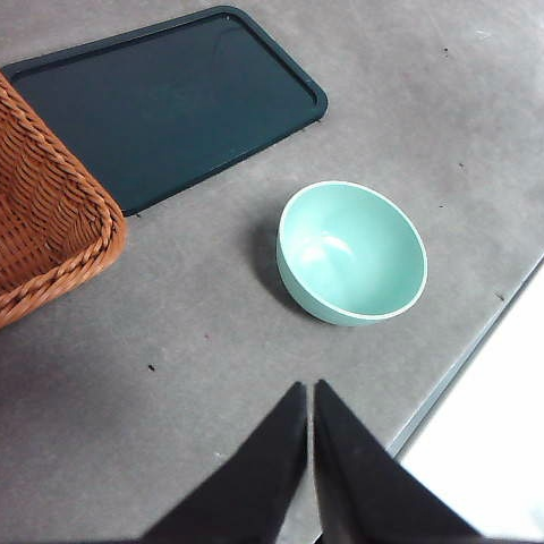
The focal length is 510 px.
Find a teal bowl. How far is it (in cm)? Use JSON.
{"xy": [350, 251], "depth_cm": 44.9}
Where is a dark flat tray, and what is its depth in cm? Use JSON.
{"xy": [167, 103], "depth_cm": 45.8}
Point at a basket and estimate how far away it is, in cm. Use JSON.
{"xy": [25, 227], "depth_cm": 35.4}
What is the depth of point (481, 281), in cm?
49.2
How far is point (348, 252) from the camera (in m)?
0.449
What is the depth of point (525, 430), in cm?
42.8
